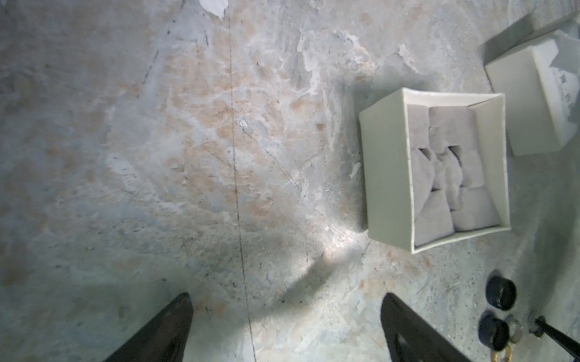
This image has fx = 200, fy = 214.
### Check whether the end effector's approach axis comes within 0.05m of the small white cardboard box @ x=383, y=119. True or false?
false

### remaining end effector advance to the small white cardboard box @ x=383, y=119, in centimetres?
4.2

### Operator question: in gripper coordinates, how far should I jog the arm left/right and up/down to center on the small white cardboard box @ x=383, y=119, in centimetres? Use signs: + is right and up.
(4.9, 6.9)

